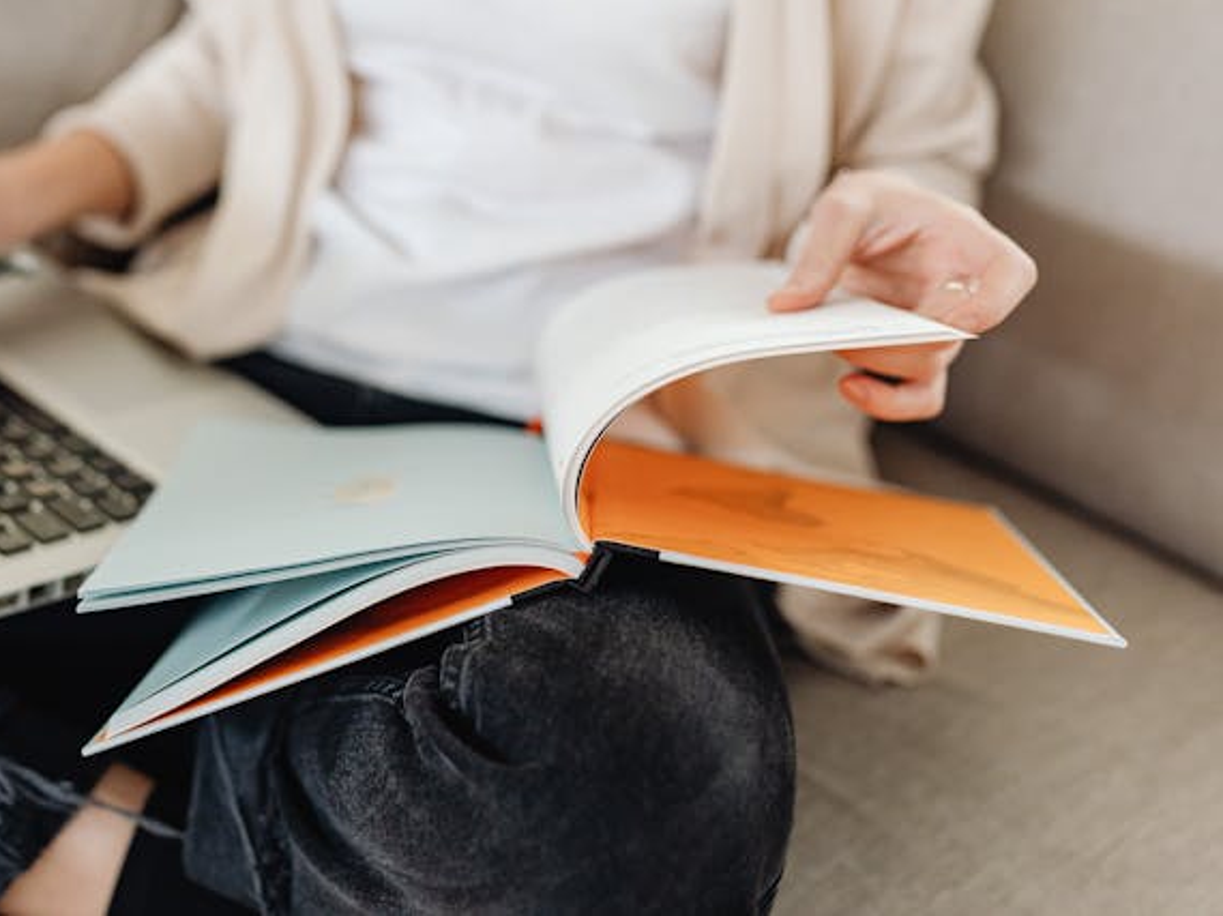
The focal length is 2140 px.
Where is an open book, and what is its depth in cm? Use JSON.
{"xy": [535, 505], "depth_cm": 80.8}
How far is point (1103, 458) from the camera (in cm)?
108.2
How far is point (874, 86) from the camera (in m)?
1.05
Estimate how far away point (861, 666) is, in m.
0.98
